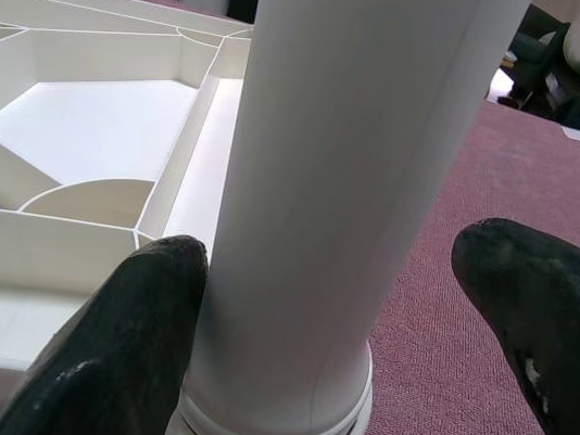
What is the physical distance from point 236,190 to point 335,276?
0.071ft

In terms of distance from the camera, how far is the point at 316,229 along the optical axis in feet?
0.220

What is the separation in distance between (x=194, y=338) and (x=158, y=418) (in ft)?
0.055

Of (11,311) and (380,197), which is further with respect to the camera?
(11,311)

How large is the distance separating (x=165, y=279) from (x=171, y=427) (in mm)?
35

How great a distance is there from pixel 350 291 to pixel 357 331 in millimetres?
14

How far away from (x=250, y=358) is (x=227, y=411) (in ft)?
0.046

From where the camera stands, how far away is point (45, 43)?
262mm

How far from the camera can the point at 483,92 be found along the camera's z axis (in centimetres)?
6.3

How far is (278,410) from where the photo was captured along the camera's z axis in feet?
0.274

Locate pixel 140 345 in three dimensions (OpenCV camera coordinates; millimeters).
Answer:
(-23, 19, 68)

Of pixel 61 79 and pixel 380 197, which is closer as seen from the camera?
pixel 380 197

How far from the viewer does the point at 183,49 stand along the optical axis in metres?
0.313

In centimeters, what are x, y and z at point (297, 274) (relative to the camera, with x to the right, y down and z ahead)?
(0.1, 0.9, 7.2)

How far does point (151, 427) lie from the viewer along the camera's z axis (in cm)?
7.3

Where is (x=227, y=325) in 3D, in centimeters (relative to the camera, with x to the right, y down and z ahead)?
(-1.1, 2.0, 8.1)

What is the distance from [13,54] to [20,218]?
0.523 feet

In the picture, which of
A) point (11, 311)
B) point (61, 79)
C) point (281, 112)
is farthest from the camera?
point (61, 79)

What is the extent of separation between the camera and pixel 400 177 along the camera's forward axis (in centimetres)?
6.2

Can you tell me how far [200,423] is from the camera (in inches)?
3.55

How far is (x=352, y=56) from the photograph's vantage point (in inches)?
2.15

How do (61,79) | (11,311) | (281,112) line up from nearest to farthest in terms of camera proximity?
(281,112) < (11,311) < (61,79)
